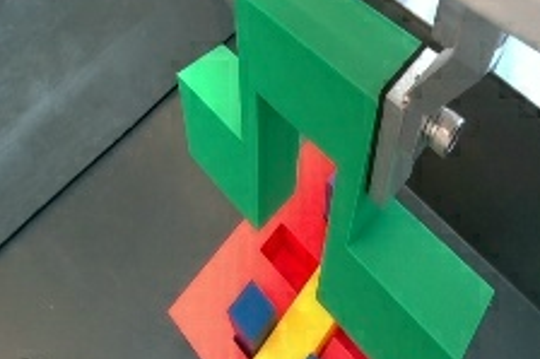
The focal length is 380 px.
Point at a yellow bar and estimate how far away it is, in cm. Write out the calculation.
Position in the image: (307, 326)
Endpoints: (275, 331), (309, 353)
Size in pixels = √((309 - 275)² + (353 - 331)²) = 40 px
Physical size ≈ 3.4 cm
Distance = focal length · physical size / size in pixels = 380 · 3.4 / 40 = 32.3 cm
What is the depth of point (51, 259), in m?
0.451
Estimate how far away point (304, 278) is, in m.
0.436
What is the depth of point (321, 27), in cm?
12.3
